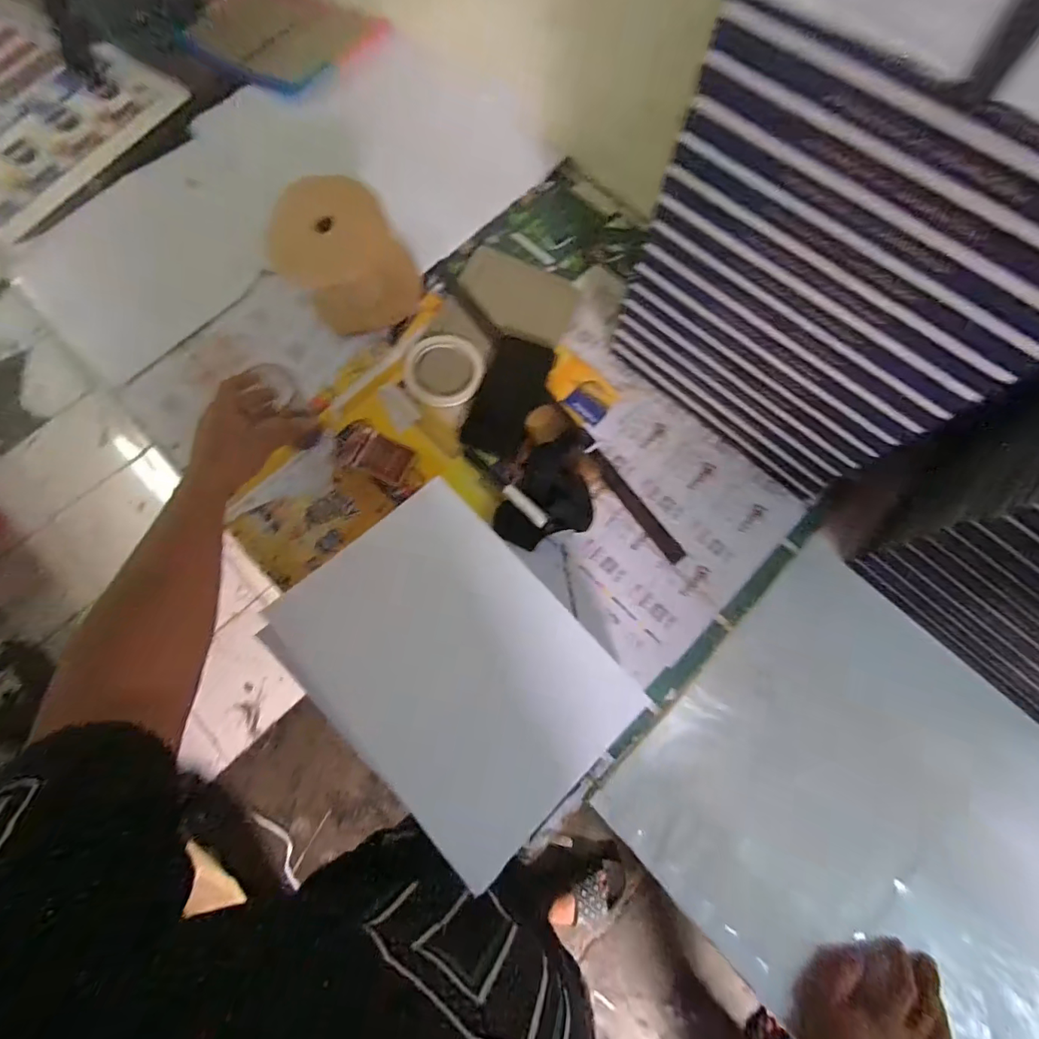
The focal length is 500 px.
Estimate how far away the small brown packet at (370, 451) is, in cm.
60.0
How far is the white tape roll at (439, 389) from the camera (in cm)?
64.0
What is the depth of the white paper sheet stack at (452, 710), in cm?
46.4
